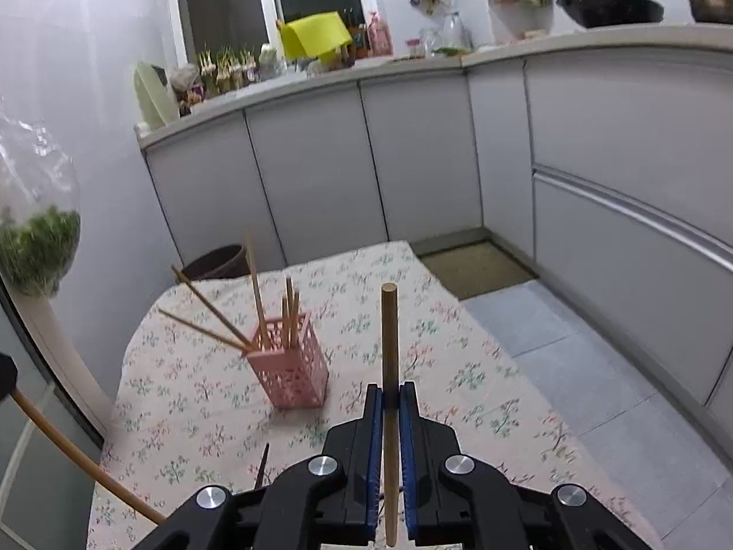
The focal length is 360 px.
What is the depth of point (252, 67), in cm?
135.7
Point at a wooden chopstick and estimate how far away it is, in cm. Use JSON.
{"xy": [243, 350], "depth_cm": 39.0}
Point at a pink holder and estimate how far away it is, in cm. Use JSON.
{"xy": [295, 376], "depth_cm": 40.8}
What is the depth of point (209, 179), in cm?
108.0
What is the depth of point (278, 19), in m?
1.309
